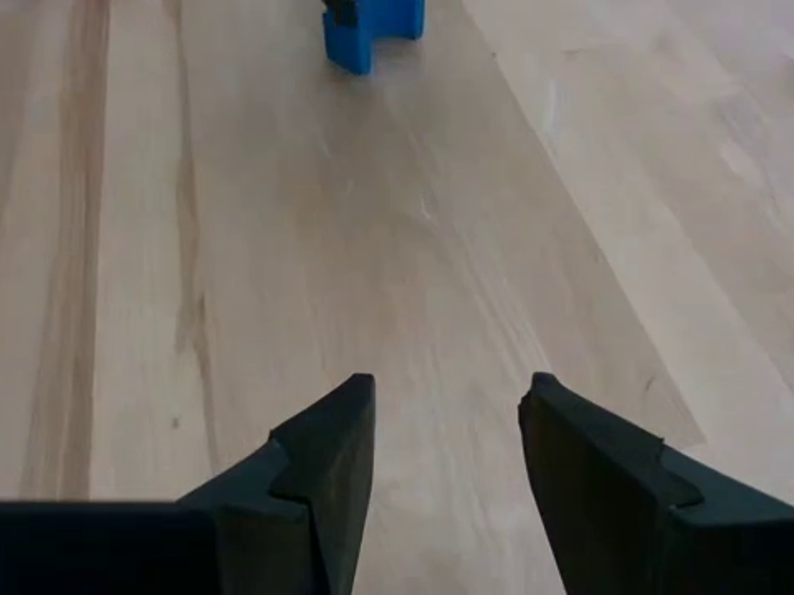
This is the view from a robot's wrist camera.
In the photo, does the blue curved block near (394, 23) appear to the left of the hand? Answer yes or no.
yes

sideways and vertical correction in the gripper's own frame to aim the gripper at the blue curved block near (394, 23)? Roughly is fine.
left 2cm and up 10cm

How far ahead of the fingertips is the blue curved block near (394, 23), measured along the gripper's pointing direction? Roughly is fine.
28cm

